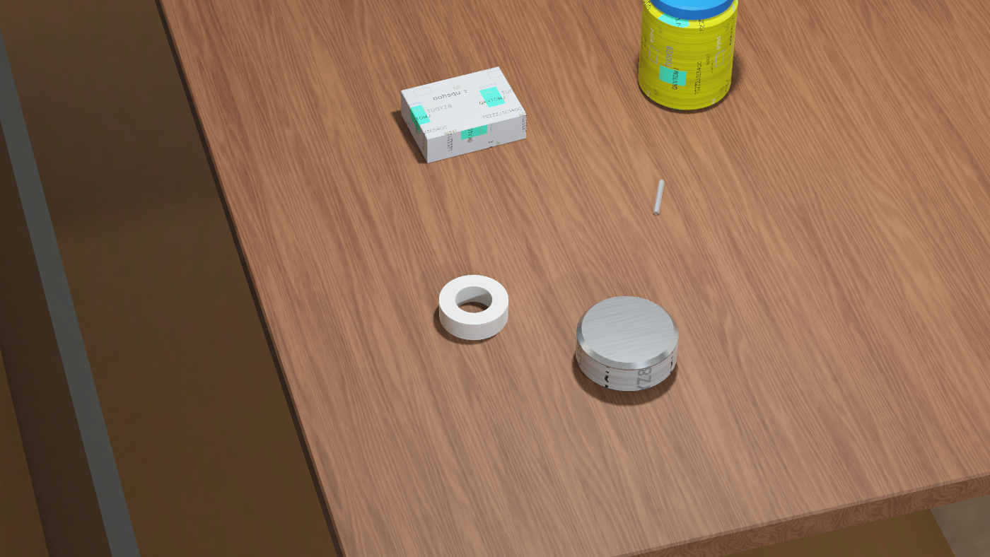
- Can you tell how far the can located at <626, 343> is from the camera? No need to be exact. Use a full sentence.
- The distance between the lens and the can located at <626, 343> is 2.3 m.
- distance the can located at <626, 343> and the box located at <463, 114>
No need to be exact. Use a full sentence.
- distance from the can located at <626, 343> to the box located at <463, 114> is roughly 0.3 m
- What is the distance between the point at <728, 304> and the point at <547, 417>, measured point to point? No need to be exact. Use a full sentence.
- The 3D distance between the point at <728, 304> and the point at <547, 417> comes to 0.2 m.
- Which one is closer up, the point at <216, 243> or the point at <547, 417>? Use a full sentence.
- Between the point at <216, 243> and the point at <547, 417>, the one that comes first in depth is the point at <547, 417>.
